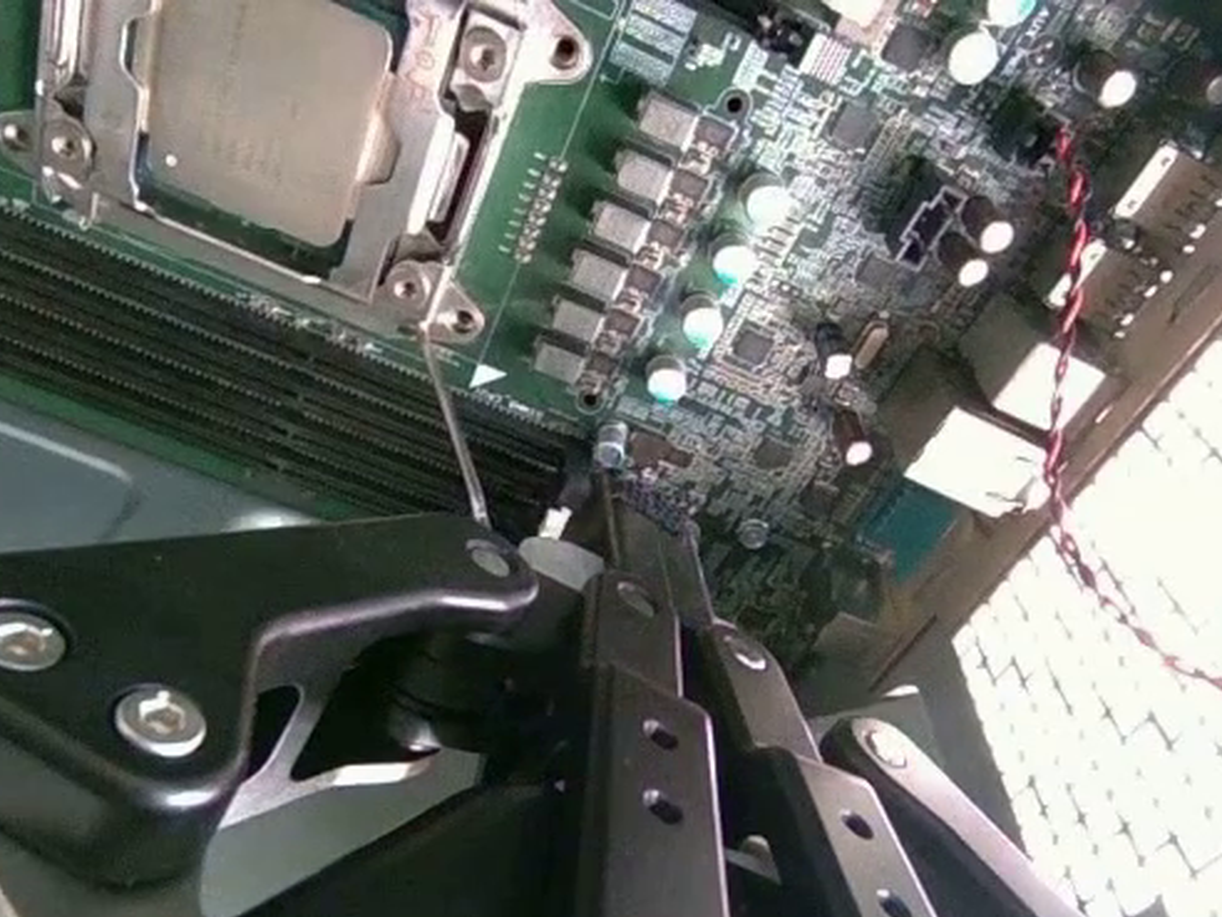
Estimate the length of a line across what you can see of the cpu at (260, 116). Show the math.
Physical size ≈ 4.1 cm
Opposite edges: (151, 104), (373, 130)
Size in pixels = sqrt((373 - 151)^2 + (130 - 104)^2) = 224 px
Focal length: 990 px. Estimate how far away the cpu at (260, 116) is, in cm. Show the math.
Distance = focal length * physical size / size in pixels = 990 * 4.1 / 224 = 18.1 cm
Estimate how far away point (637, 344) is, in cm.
20.9
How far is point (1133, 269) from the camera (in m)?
0.178
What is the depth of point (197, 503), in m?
0.234
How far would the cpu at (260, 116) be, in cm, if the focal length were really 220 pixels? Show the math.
Distance = focal length * physical size / size in pixels = 220 * 4.1 / 224 = 4.0 cm
